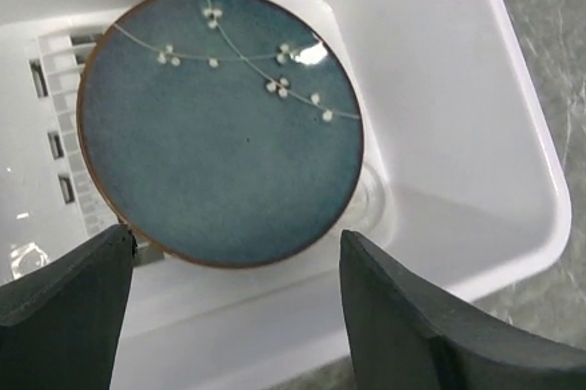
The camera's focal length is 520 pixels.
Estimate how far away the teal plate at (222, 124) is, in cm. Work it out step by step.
Physical size ≈ 21.0 cm
Opposite edges: (115, 23), (325, 232)
Size in pixels = sqrt((325 - 115)^2 + (232 - 23)^2) = 296 px
Depth = focal length * physical size / size in pixels = 520 * 21.0 / 296 = 36.9 cm
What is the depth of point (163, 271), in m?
0.365
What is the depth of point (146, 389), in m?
0.234
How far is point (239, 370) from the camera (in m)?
0.229
